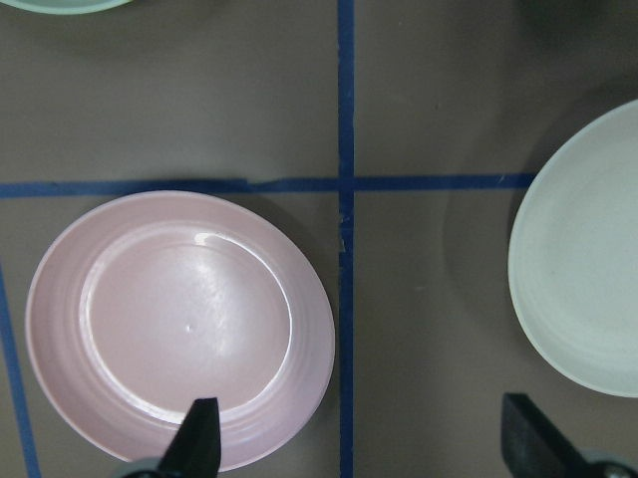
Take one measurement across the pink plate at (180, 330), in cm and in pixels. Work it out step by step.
Actual size ≈ 20.4 cm
Opposite edges: (25, 311), (334, 347)
Size in the image = √((334 - 25)² + (347 - 311)²) = 311 px
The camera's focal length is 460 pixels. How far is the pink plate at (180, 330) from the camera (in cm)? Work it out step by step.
Distance from the camera = focal length × actual size / size in the image = 460 × 20.4 / 311 = 30.2 cm
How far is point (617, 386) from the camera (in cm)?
30.6
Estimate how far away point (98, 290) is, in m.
0.30
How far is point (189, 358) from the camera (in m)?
0.31
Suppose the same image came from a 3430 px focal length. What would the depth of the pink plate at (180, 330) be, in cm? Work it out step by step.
Distance from the camera = focal length × actual size / size in the image = 3430 × 20.4 / 311 = 225.0 cm
